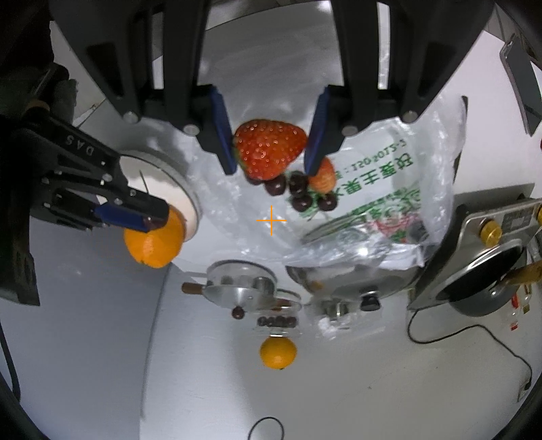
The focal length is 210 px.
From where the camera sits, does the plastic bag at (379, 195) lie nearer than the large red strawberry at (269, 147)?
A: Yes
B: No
B: No
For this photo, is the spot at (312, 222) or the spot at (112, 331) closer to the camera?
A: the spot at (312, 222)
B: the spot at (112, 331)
A: the spot at (312, 222)
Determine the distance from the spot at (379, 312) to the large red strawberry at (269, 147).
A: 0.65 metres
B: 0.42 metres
A: 0.65 metres
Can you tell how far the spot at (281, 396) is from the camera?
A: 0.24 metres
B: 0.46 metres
B: 0.46 metres
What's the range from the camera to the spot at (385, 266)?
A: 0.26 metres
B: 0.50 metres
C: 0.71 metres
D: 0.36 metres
A: 0.26 metres
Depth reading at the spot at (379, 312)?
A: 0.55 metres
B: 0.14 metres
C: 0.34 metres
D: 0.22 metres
A: 0.55 metres
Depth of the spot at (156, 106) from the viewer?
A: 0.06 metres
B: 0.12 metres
A: 0.06 metres
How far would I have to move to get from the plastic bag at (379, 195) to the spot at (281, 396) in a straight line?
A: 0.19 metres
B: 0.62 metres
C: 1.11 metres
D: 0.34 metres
B: 0.62 metres
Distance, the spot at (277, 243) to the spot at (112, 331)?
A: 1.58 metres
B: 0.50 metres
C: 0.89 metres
B: 0.50 metres
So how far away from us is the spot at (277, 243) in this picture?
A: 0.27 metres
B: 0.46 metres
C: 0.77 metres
A: 0.27 metres
